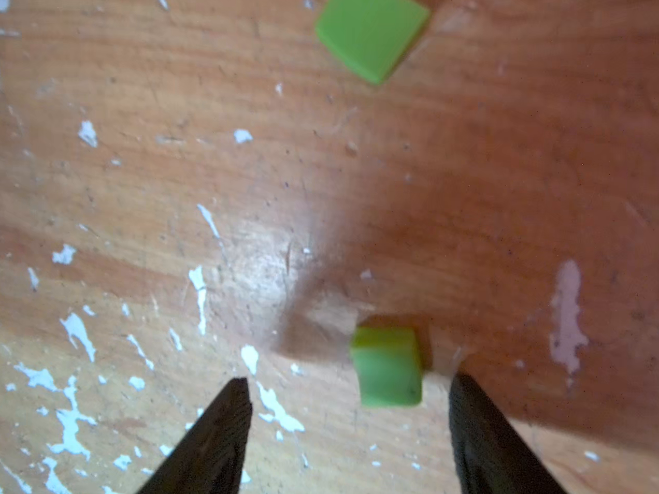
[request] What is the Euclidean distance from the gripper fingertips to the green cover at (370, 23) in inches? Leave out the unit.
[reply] 3.4
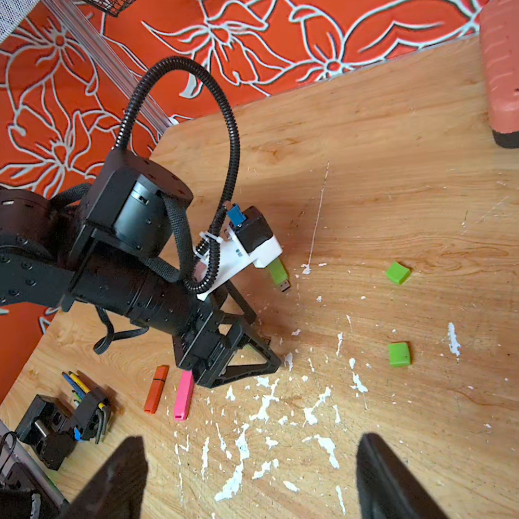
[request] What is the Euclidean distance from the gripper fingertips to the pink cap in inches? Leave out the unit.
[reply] 13.8
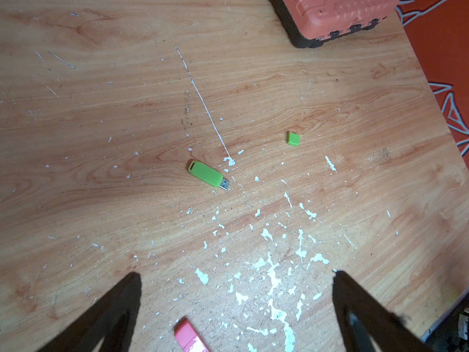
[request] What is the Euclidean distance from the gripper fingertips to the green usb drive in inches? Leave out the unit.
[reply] 6.7
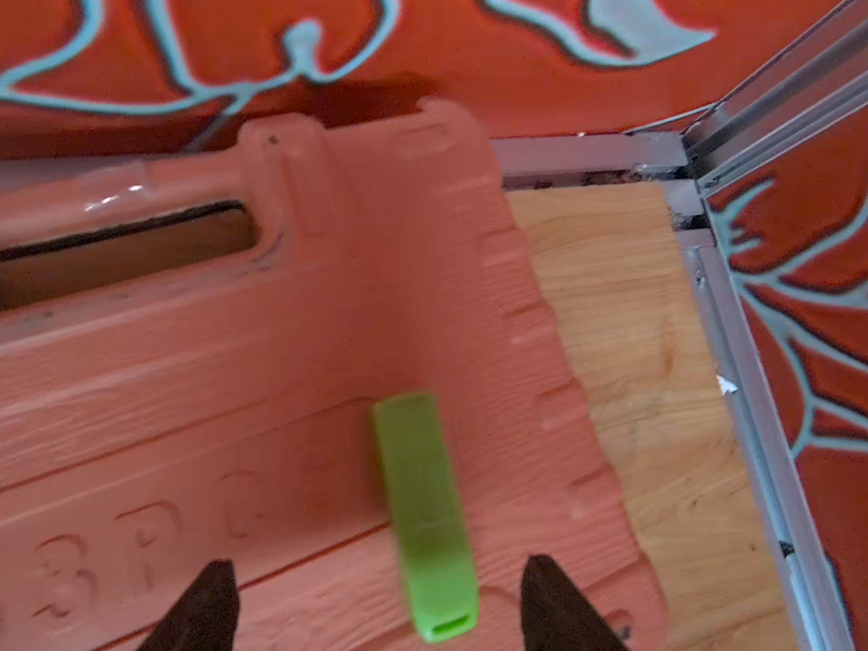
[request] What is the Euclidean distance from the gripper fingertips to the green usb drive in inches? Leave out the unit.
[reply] 1.4
